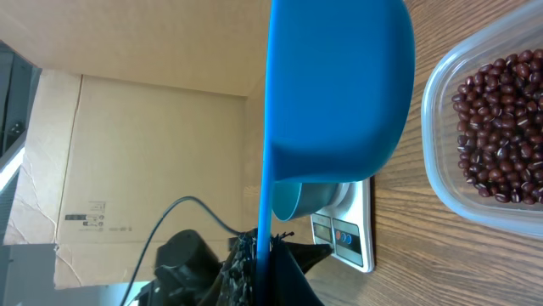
Tell me: the spot at <263, 292> or the spot at <285, 223>, which is nearer the camera? Answer: Between the spot at <263, 292> and the spot at <285, 223>, the lens is nearest to the spot at <263, 292>.
What is the direct line distance between the spot at <501, 29> and the spot at <180, 224>? Answer: distance from the spot at <501, 29> to the spot at <180, 224> is roughly 1.104 m
Which is nearer to us in this shot, the spot at <501, 29> or the spot at <180, 224>? Answer: Between the spot at <501, 29> and the spot at <180, 224>, the one that comes first in depth is the spot at <501, 29>.
how far away is the spot at <249, 155> from the camera in this shot Answer: The camera sees the spot at <249, 155> at a depth of 1.126 m.
What is the depth value of the spot at <235, 120>? Answer: Relative to the camera, the spot at <235, 120> sits at a depth of 1.210 m.
What's the straight distance from the spot at <263, 292> over to the spot at <285, 223>? Answer: The straight-line distance between the spot at <263, 292> and the spot at <285, 223> is 0.621 m.
